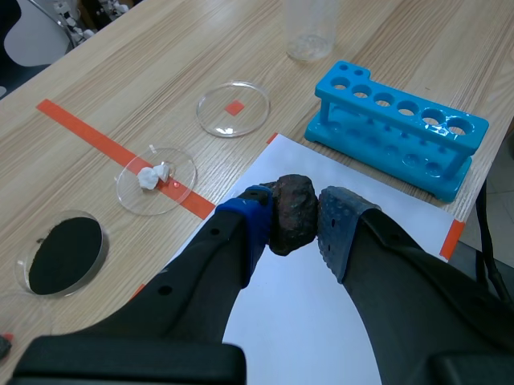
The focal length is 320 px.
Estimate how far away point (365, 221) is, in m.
0.10
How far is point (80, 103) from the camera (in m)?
0.43
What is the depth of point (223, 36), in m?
0.48
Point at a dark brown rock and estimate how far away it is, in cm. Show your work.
Pixel: (295, 200)
Endpoints: (287, 175), (296, 249)
Apparent span = √((296 − 287)² + (249 − 175)²) = 75 px
Actual span ≈ 3.2 cm
Depth = focal length × actual span / apparent span = 320 × 3.2 / 75 = 13.7 cm
